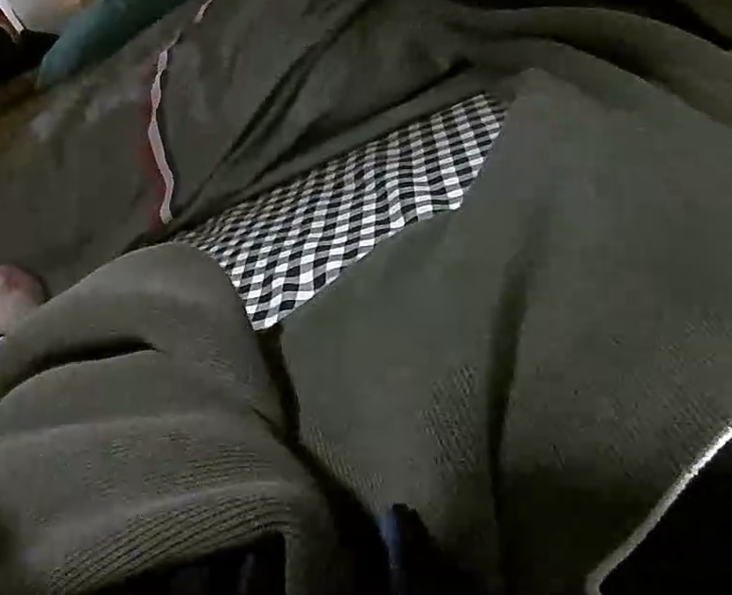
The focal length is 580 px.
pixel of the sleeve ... x=130, y=443
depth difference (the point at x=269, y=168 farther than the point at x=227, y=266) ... 0.09 metres.
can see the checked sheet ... YES.
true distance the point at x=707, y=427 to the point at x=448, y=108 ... 0.31 metres.
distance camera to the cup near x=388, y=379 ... Not in view.
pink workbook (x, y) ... No pink workbook in view.
